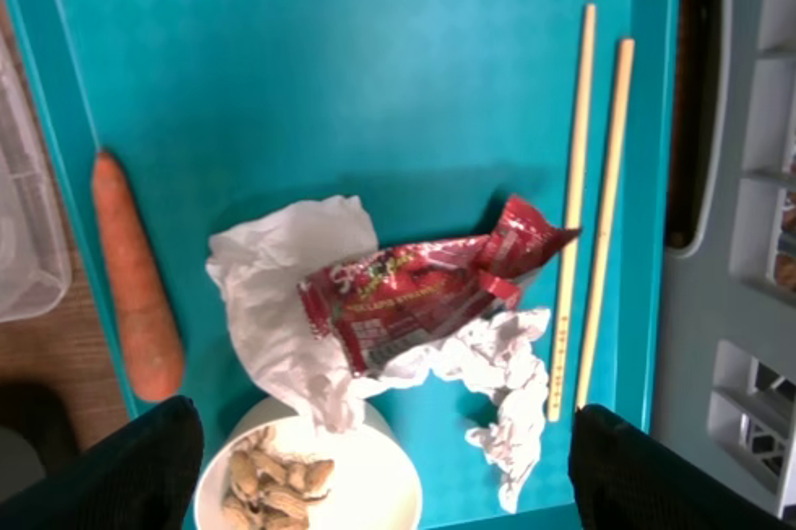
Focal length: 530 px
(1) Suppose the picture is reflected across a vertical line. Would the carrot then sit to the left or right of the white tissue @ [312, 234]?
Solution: right
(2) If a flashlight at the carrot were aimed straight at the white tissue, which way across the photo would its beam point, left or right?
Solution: right
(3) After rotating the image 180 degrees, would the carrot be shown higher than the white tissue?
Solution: yes
